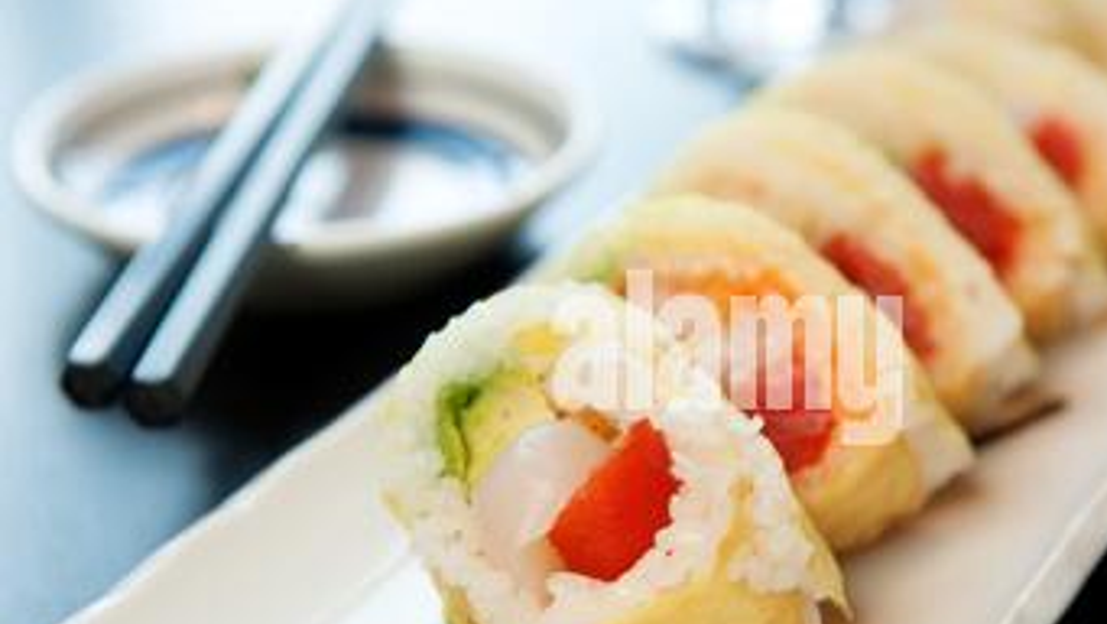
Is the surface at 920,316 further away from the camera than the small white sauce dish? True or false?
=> false
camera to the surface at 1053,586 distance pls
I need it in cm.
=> 46
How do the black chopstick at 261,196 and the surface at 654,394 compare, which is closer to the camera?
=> surface at 654,394
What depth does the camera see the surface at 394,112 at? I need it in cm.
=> 59
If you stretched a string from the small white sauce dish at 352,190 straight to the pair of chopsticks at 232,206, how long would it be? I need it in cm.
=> 5
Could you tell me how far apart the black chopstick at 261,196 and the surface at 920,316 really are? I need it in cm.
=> 11
